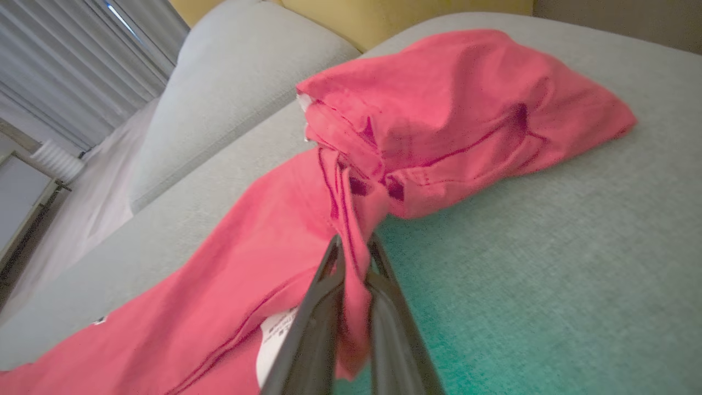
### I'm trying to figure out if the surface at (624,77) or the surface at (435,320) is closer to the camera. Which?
surface at (435,320)

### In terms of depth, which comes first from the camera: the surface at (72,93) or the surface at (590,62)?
surface at (590,62)

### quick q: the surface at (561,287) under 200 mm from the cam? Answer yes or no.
yes

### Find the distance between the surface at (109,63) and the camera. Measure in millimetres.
2615

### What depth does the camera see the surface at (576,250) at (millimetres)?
116

